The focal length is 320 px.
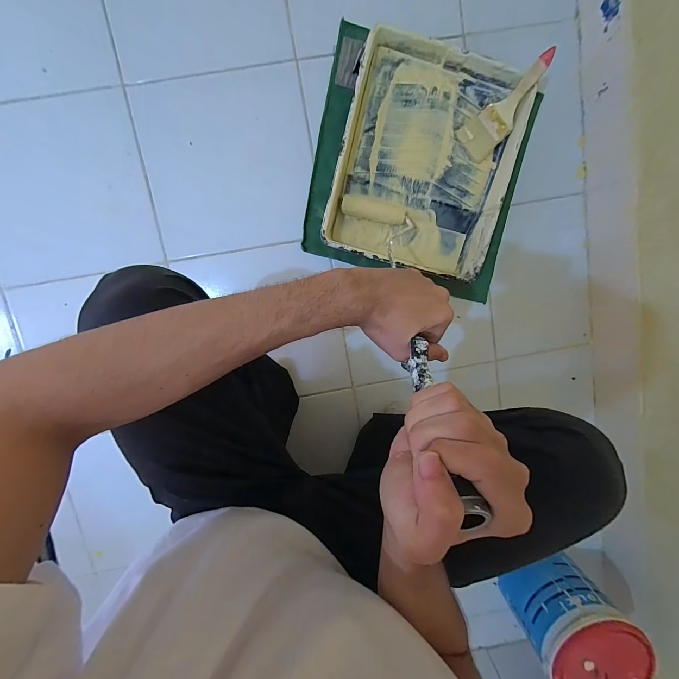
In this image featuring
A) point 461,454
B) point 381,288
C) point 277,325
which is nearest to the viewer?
point 461,454

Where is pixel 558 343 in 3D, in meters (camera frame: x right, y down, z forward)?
(0.452, 0.007, 0.662)

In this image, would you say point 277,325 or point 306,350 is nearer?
point 277,325

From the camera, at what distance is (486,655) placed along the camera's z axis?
0.73m

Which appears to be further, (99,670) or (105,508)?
(105,508)

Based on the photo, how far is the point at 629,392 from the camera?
0.59 meters

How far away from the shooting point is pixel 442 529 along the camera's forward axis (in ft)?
0.52

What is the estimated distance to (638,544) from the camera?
64.0 cm

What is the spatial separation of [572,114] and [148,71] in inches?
30.37

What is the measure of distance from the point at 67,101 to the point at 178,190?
21.7 centimetres

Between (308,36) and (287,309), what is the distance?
574 mm

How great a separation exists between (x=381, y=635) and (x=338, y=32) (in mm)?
814

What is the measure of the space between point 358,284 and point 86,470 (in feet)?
2.40

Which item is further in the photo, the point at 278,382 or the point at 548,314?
the point at 548,314

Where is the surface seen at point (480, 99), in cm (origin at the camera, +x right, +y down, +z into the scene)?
(23.7, -40.4, 53.8)

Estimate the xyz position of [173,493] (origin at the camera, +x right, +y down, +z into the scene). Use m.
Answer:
(-0.207, 0.192, 0.399)

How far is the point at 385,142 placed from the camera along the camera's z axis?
549 mm

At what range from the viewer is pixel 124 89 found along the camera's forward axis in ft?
1.77

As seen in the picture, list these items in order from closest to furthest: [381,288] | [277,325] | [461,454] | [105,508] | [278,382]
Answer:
1. [461,454]
2. [277,325]
3. [381,288]
4. [278,382]
5. [105,508]

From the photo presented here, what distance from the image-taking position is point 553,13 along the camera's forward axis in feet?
1.86

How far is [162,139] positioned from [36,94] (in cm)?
20.0

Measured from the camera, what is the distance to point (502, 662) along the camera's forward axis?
0.72m

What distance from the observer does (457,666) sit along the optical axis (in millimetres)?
300
